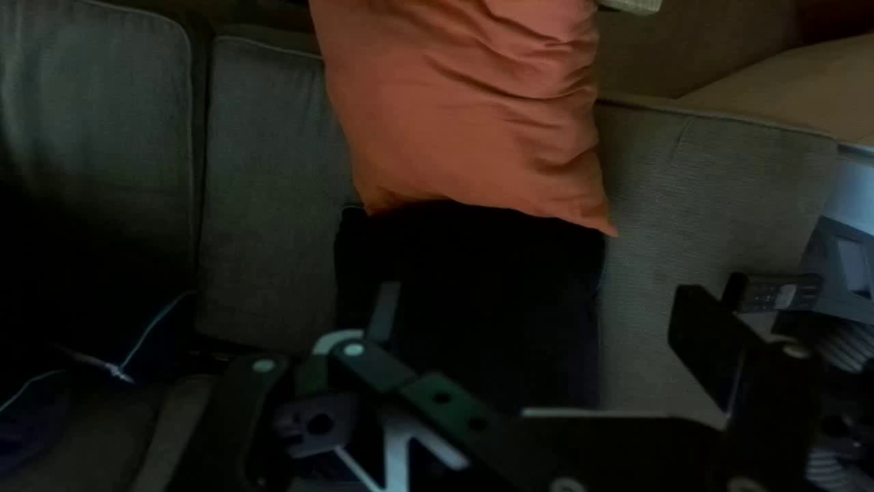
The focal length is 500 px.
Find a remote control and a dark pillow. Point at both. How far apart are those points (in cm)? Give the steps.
Remote control: at (771, 292), depth ≈ 60.2 cm
Dark pillow: at (478, 308), depth ≈ 68.5 cm
Difference in the image plane ≈ 34.7 cm
Depth difference = 68.5 − 60.2 = 8.3 cm
Distance = √(difference in the image plane² + depth difference²) = √(34.7² + 8.3²) = 35.7 cm
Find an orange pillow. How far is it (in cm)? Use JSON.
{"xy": [471, 108], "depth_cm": 58.1}
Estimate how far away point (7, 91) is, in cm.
72.8
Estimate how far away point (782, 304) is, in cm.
62.1
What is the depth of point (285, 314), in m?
0.944
